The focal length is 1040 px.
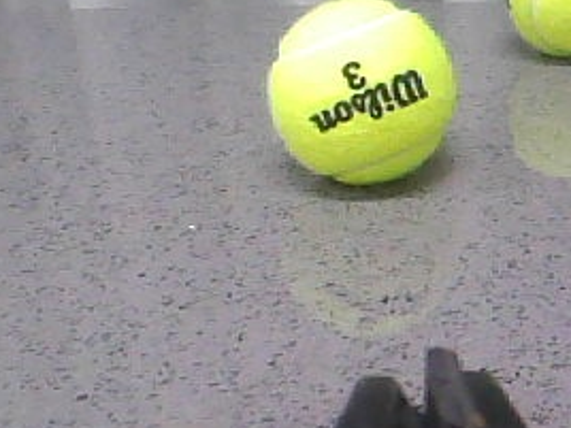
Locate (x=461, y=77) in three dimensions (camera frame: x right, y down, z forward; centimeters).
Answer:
(8.6, -6.7, 50.6)

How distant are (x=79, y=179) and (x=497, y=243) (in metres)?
0.17

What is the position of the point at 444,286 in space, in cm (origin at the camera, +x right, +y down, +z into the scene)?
(4.9, 2.2, 31.8)

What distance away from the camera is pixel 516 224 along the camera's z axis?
0.35 meters

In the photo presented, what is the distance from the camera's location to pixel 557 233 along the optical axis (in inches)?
13.51

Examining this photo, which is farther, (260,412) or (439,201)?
(439,201)

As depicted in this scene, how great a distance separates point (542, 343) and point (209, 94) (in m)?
0.27

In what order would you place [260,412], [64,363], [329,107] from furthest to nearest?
[329,107] > [64,363] > [260,412]

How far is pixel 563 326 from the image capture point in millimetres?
290

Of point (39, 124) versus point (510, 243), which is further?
point (39, 124)

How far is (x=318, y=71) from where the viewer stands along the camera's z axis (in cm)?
36.5

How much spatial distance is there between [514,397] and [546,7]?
283 millimetres

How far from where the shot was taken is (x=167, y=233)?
37.1 cm

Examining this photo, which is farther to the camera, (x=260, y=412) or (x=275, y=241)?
(x=275, y=241)

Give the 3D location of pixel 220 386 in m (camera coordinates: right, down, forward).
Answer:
(-0.017, 0.046, 0.282)

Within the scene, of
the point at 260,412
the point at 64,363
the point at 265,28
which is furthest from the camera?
the point at 265,28

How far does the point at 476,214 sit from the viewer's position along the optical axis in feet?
1.19

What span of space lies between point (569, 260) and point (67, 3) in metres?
0.45

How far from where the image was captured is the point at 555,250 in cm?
33.2

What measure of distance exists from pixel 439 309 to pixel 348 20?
0.390 ft

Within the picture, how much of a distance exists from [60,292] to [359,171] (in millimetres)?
109

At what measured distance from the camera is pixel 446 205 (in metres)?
0.37

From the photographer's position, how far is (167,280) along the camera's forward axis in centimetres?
34.0
